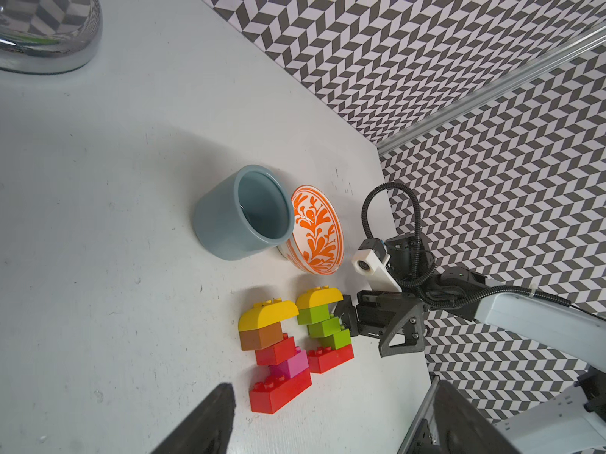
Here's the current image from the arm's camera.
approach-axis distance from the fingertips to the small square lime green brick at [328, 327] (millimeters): 200
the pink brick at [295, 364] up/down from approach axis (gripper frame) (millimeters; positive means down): 161
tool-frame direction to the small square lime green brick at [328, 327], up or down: down
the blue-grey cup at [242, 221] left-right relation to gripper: left
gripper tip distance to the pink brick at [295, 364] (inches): 9
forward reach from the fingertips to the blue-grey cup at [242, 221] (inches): 6
